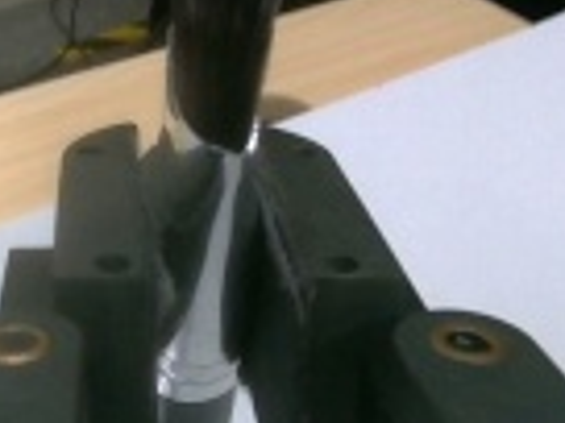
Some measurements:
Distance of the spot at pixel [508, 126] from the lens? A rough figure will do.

49 centimeters

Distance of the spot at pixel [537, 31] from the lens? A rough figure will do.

59 centimeters

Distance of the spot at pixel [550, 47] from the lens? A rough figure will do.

58 centimeters

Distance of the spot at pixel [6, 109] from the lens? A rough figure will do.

43 centimeters

